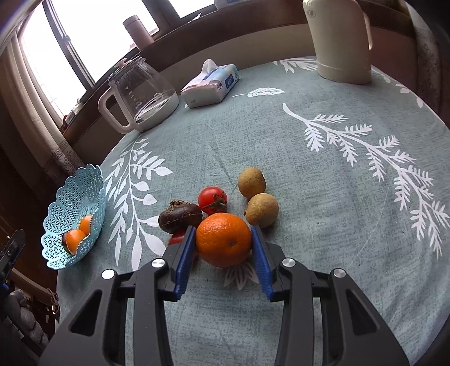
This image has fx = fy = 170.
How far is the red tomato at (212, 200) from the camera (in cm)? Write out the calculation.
Actual size ≈ 2.8 cm
Edge pixels: (198, 203), (227, 197)
Apparent size = sqrt((227 - 198)^2 + (203 - 197)^2) = 30 px
Depth = focal length * actual size / apparent size = 170 * 2.8 / 30 = 15.9 cm
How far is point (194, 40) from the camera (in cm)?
40.6
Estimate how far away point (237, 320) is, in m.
0.099
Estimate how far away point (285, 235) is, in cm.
12.7
